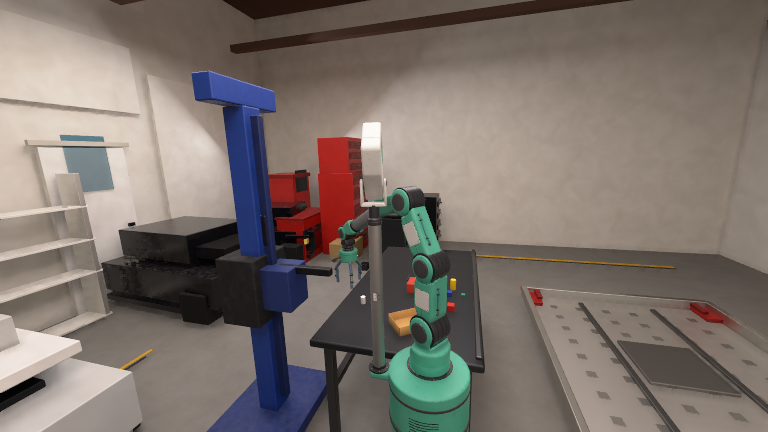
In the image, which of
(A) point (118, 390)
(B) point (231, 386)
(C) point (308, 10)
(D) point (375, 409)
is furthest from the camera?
(C) point (308, 10)

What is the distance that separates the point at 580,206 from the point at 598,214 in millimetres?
353

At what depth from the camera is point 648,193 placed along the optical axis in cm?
552.4

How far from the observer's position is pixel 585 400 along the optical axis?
7.182 ft

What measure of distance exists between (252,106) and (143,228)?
11.295ft

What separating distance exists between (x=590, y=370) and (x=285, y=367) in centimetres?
243.6

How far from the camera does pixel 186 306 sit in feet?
11.607

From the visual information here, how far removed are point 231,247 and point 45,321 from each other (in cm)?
229.6

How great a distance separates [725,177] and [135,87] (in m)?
9.616

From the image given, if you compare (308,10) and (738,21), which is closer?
(738,21)

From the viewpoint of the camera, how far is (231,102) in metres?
1.675

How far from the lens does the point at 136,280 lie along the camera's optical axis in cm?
383.8

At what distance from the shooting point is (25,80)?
3.307 m

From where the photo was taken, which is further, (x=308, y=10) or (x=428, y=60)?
(x=308, y=10)

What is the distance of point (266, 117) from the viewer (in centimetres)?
725.7

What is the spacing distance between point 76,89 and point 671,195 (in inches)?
364.01

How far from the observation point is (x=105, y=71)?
4029mm

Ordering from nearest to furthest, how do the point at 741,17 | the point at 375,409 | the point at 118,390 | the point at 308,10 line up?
1. the point at 118,390
2. the point at 375,409
3. the point at 741,17
4. the point at 308,10

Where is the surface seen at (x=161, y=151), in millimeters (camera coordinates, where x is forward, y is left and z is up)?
(4796, 3544, 1027)

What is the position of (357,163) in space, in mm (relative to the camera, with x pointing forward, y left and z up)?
(5887, 518, 1026)

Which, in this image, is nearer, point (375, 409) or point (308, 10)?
point (375, 409)

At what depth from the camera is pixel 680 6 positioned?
192.89 inches

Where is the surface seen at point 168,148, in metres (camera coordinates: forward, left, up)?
(4.907, 3.511, 1.100)
